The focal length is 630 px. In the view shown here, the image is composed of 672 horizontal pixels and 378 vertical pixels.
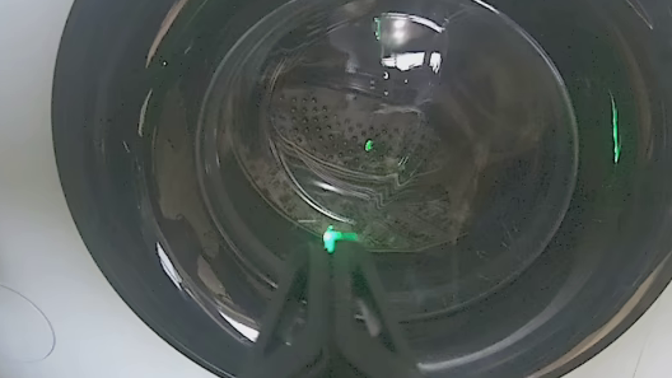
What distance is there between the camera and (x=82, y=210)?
50.4 cm

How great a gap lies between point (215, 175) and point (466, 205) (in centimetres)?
20.7

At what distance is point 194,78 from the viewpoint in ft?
1.521

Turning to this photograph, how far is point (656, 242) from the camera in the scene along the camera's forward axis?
44.5cm

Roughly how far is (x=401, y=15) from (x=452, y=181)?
142 millimetres

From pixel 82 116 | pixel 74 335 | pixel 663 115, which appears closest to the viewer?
pixel 663 115

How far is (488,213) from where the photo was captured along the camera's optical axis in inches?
20.09

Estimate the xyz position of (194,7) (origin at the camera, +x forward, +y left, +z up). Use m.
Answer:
(0.423, 0.097, 0.124)

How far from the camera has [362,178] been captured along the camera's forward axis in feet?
1.694

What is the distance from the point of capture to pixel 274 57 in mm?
464

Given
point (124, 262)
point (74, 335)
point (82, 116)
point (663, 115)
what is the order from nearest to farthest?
point (663, 115) → point (82, 116) → point (124, 262) → point (74, 335)

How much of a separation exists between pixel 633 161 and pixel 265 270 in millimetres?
307

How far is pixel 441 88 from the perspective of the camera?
459 mm

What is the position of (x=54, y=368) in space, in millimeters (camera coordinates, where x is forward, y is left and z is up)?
(688, 310, -197)

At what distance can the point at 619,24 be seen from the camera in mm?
372

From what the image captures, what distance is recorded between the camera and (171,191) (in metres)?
0.508

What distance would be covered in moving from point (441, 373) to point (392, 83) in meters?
0.263

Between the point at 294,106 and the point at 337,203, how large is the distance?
9.4 centimetres

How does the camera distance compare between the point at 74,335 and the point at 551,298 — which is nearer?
the point at 551,298

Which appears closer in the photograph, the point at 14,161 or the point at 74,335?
the point at 14,161

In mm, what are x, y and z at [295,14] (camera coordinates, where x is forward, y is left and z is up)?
(438, 29, 123)

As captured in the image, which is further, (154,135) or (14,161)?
(14,161)

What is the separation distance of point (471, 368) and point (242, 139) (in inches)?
11.12
